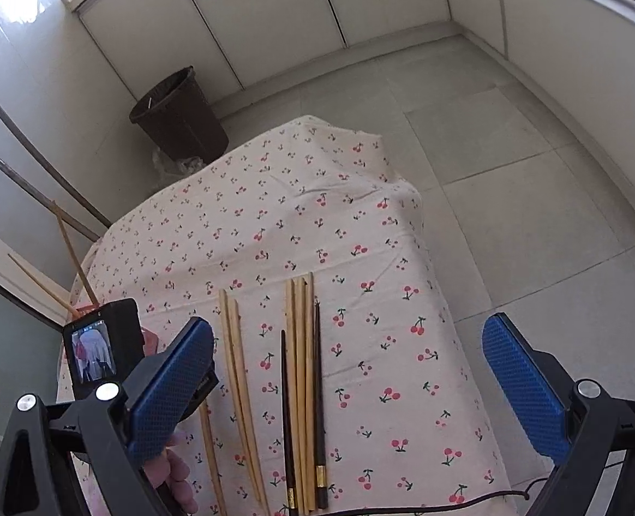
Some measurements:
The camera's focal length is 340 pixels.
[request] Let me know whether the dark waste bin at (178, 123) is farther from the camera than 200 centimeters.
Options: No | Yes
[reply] No
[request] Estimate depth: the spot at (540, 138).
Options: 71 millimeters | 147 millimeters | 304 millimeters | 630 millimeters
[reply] 630 millimeters
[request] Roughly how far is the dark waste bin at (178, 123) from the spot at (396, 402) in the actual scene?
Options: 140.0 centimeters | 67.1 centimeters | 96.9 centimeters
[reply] 96.9 centimeters
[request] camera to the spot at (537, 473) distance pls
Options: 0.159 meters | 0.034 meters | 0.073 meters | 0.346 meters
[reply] 0.346 meters
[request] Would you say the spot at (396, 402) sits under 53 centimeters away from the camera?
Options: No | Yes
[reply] Yes
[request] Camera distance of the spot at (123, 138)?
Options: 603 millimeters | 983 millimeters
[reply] 983 millimeters
